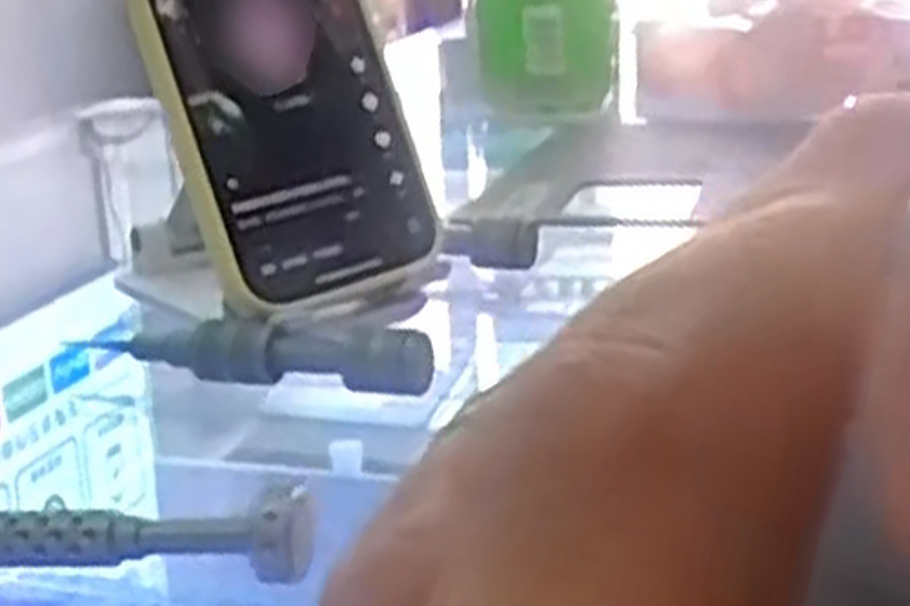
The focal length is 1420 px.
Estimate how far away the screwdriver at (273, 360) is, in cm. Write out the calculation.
Opposite edges: (68, 344), (434, 371)
Actual span across the line of sight ≈ 10.1 cm
Span in pixels = √((434 − 68)² + (371 − 344)²) = 367 px
Distance from the camera = focal length × actual span ÷ span in pixels = 1420 × 10.1 ÷ 367 = 39.1 cm
